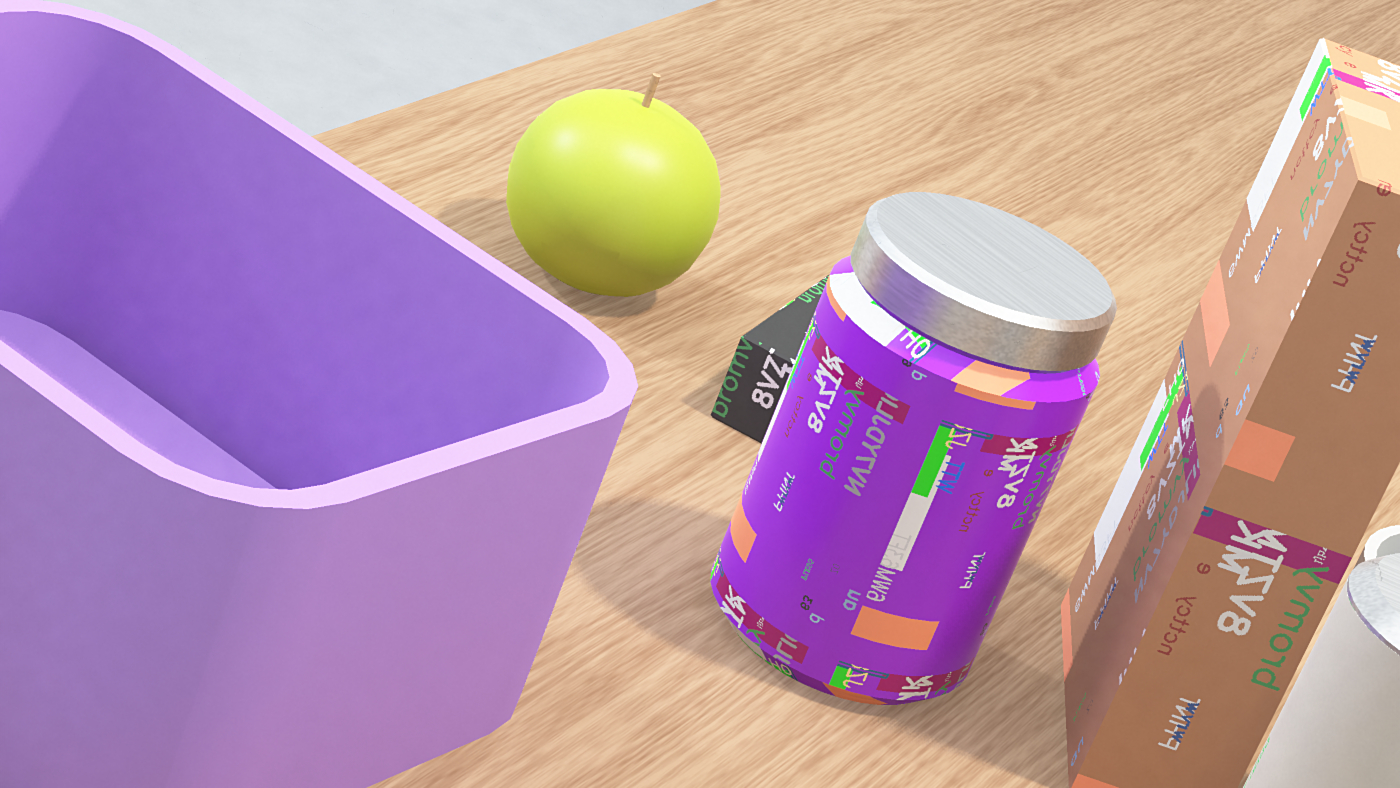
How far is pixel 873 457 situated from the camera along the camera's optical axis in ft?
2.662

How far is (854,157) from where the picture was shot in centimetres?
117.5

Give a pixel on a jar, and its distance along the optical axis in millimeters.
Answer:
(912, 449), 807 millimeters

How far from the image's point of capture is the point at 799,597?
83.1cm

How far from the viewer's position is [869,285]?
810mm

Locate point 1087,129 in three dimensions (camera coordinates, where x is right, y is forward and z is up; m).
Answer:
(0.147, 1.284, 0.100)

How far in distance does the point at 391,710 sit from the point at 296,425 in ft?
0.387

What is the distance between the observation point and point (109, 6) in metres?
3.130

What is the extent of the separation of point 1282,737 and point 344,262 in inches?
10.02

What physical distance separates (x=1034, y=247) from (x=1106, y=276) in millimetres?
327

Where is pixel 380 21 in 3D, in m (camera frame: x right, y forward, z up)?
(-0.314, 3.326, 0.366)

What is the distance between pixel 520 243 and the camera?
3.337 feet

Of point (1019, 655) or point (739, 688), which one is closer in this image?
point (739, 688)

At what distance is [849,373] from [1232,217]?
474 millimetres

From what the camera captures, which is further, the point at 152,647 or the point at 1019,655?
the point at 1019,655

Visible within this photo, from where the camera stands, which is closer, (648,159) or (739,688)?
(739,688)

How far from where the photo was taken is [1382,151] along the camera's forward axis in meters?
0.788

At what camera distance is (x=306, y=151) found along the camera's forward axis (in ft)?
2.650
